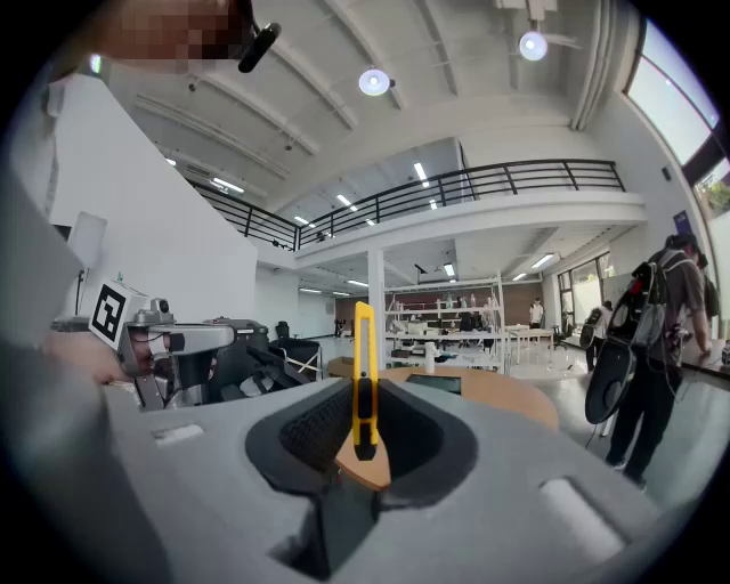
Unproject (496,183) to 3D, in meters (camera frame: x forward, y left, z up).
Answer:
(2.320, -2.317, 1.945)

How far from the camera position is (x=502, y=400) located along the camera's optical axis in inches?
20.52

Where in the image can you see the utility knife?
(363, 354)

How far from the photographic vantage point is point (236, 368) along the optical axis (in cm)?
103.1

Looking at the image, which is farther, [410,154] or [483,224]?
[410,154]

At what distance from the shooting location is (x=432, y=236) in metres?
2.65

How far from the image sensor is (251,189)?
16.956ft

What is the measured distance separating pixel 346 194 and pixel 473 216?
5.18m

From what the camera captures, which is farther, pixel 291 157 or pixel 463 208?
pixel 291 157

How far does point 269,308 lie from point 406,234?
4.36m

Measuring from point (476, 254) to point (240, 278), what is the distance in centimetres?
480.7

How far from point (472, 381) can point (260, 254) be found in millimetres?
4364

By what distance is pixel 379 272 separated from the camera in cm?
312.1

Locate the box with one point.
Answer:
(435,384)

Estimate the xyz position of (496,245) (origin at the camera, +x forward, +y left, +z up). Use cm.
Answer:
(327.9, -294.5, 105.4)

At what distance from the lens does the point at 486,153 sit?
97.47 inches

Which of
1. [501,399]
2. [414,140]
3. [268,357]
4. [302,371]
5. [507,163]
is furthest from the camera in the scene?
[414,140]

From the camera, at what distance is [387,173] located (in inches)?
198.46

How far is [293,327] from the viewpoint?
5.39 m
